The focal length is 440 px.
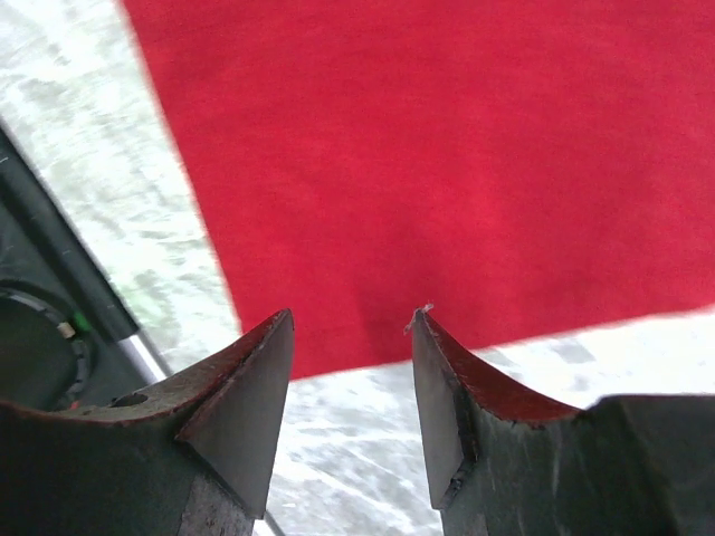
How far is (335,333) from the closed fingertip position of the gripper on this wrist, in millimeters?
77

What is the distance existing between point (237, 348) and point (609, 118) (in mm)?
166

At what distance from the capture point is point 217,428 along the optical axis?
77 mm

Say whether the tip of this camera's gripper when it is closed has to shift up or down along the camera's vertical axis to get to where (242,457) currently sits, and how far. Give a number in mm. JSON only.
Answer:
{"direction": "down", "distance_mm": 22}

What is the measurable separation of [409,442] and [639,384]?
0.132 meters

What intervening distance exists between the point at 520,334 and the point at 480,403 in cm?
16.1

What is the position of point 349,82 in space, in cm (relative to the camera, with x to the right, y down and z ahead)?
(-0.7, -7.2, 17.2)

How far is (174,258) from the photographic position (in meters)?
0.209

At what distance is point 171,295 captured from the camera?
0.715 feet

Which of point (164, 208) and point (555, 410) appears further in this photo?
point (164, 208)

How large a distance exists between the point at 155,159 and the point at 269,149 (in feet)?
0.165

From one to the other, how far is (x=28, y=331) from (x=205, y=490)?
0.172 metres

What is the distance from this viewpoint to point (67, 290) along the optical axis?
212 mm

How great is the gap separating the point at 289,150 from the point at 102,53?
3.16 inches

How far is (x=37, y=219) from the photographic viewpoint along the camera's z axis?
0.200 meters

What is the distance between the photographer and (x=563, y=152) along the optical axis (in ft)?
0.594

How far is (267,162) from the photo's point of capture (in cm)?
18.6

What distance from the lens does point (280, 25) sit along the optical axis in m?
0.163

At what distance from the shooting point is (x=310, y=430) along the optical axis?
25.7 centimetres

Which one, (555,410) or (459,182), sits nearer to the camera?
(555,410)

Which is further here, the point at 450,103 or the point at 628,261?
the point at 628,261

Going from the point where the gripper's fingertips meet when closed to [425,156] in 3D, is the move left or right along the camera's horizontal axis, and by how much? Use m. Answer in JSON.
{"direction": "right", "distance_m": 0.030}

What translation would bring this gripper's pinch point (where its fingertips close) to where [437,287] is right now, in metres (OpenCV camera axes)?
(0.039, -0.008, 0.062)

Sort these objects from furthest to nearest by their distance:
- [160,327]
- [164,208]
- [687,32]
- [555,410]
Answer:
[160,327] > [164,208] > [687,32] > [555,410]

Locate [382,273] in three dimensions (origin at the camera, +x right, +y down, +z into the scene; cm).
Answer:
(0.8, 0.3, 20.8)

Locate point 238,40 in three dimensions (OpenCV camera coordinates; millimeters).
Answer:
(-49, -86, 166)

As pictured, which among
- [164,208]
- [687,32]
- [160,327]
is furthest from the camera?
[160,327]
